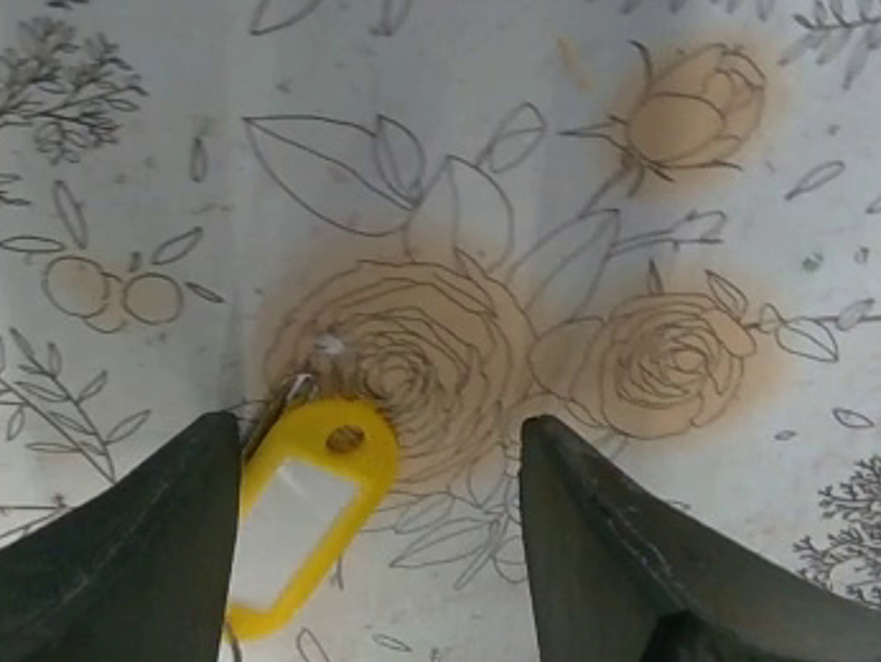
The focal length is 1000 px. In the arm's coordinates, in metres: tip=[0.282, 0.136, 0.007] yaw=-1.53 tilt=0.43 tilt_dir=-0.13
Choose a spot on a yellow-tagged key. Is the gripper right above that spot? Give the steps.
Yellow-tagged key: pixel (319, 469)
Going straight down, the gripper lands at: (377, 432)
Offset right in the picture ~ -0.009 m
Offset up in the picture ~ -0.006 m
Picture right, in the arm's axes = (cos(yaw), sin(yaw)) = (cos(-1.53), sin(-1.53)) = (0.041, -0.999)
Picture up, in the arm's axes = (-sin(yaw), cos(yaw)) = (0.999, 0.041)
Move = offset right * picture right + offset up * picture up = -0.009 * (0.041, -0.999) + (-0.006) * (0.999, 0.041) = (-0.006, 0.009) m
New position = tip + move = (0.282, 0.136) + (-0.006, 0.009) = (0.276, 0.145) m
Distance to move = sqrt((-0.006)**2 + 0.009**2) = 0.011 m
Lined up (within 0.02 m)? 0.011 < 0.02, so yes
